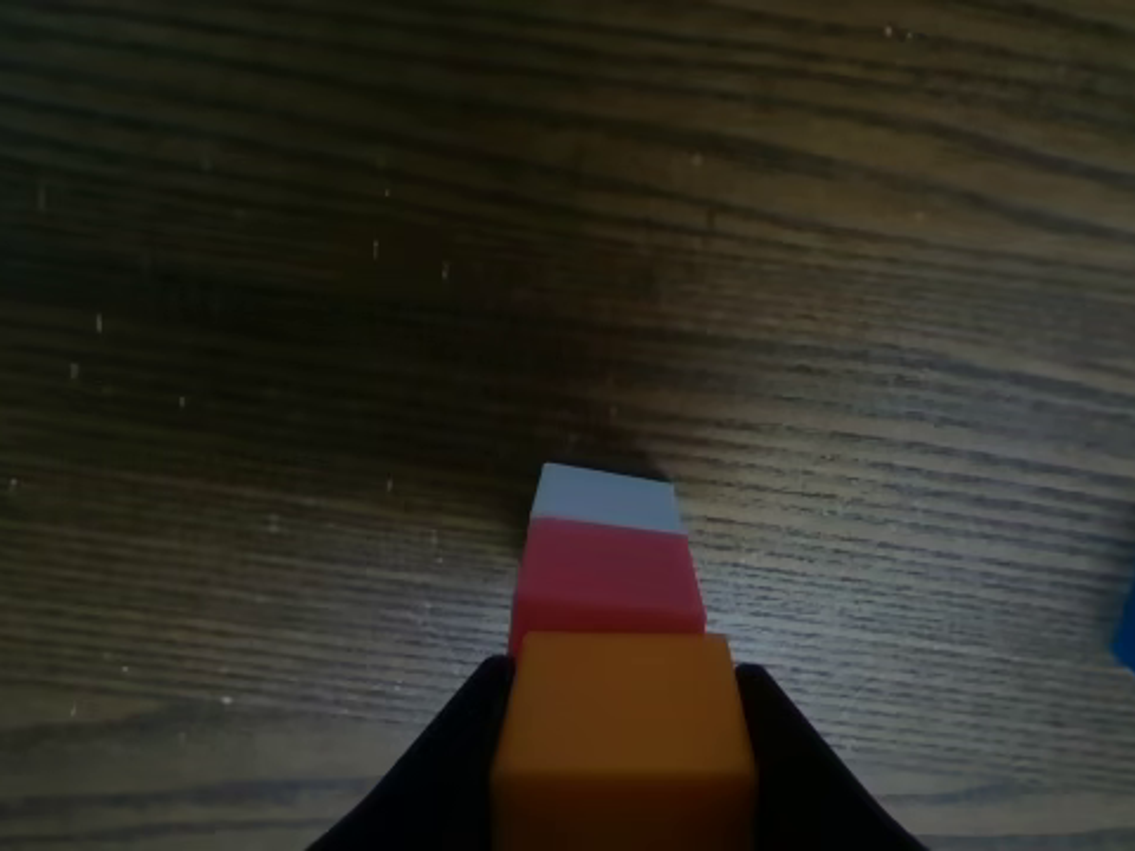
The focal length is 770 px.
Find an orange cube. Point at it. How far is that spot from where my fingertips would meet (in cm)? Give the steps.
Where the fingertips would meet: at (616, 711), depth: about 9.6 cm
Orange cube: at (623, 771), depth: about 7.4 cm
Forward = object depth - fingertip depth = 7.4 - 9.6 = -2.2 cm
Right of the fingertips: about 0.1 cm
Down from the fingertips: about -0.2 cm
Distance = sqrt(forward^2 + right^2 + down^2) = sqrt((-2.2)^2 + 0.1^2 + (-0.2)^2) = 2.2 cm
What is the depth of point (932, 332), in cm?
14.4
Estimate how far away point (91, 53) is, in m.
0.131
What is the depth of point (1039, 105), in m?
0.135
